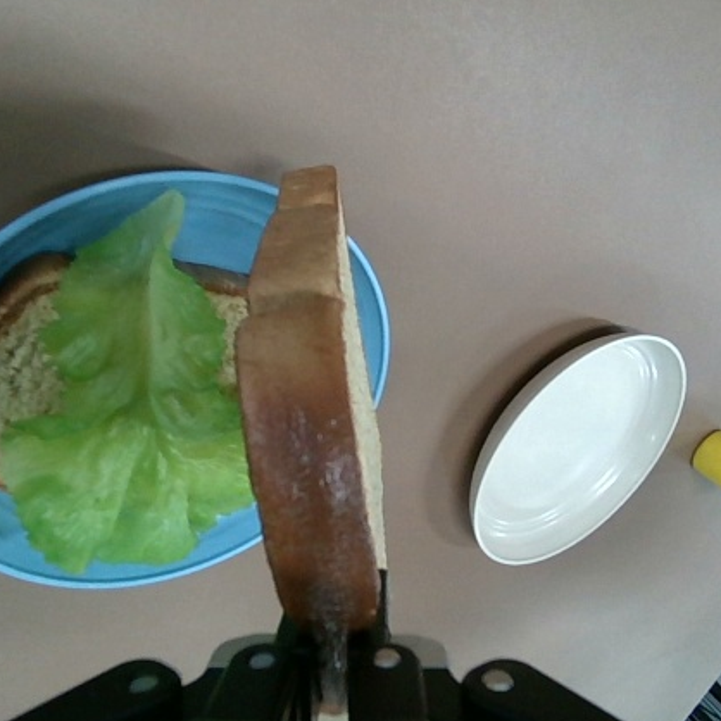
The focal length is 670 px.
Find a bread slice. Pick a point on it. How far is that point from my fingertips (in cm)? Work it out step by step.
Where the fingertips would meet: pixel (339, 606), depth ≈ 16.4 cm
Bread slice: pixel (309, 414), depth ≈ 10.3 cm
Forward = object depth − fingertip depth = 10.3 − 16.4 = -6.1 cm
Right of the fingertips ≈ -0.1 cm
Down from the fingertips ≈ -5.3 cm
Total distance = √(forward² + right² + down²) = √((-6.1)² + (-0.1)² + (-5.3)²) = 8.1 cm
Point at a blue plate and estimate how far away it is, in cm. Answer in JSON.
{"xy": [228, 213], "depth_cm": 26.8}
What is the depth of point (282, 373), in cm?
10.2
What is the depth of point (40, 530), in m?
0.240
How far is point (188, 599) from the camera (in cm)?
37.9
